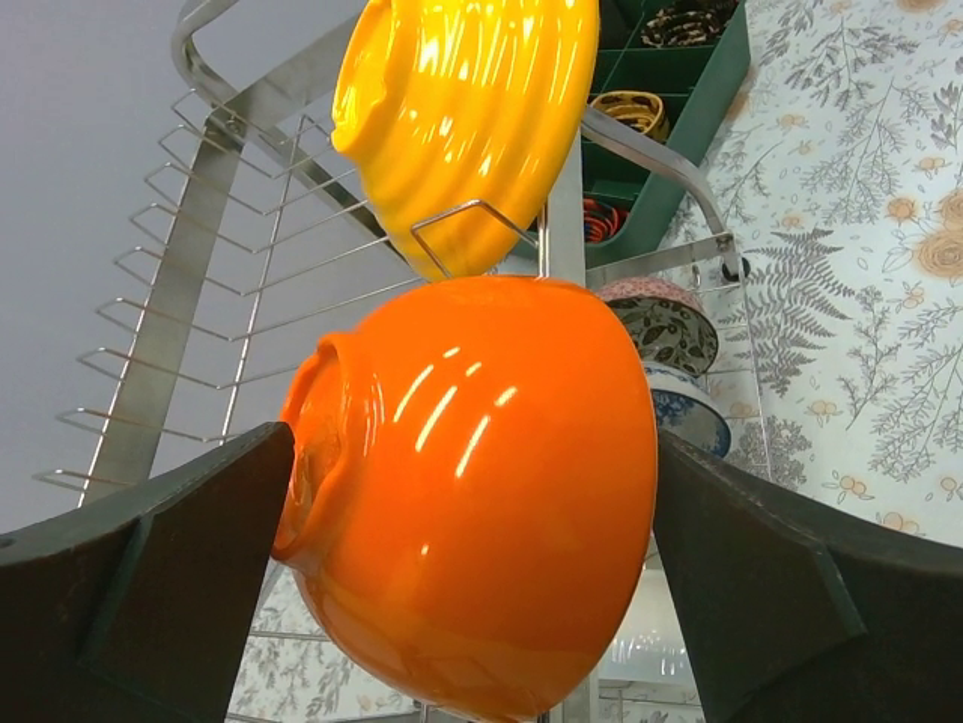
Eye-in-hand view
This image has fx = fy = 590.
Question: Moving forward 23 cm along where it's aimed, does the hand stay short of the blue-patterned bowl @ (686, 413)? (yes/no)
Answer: no

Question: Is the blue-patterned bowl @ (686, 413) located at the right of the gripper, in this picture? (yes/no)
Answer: yes

